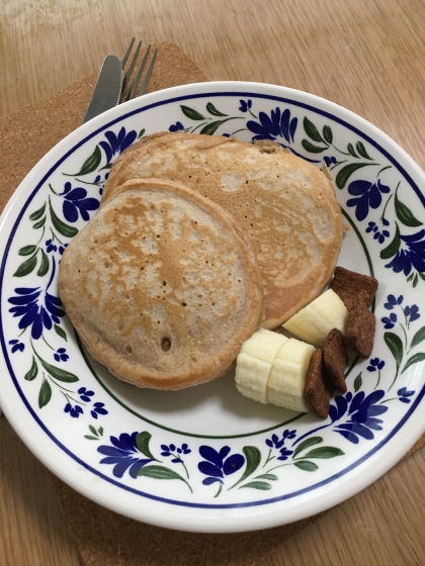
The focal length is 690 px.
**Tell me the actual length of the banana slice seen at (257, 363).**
3.6 cm

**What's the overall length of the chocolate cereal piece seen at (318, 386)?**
3.5 cm

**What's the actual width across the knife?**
1.8 cm

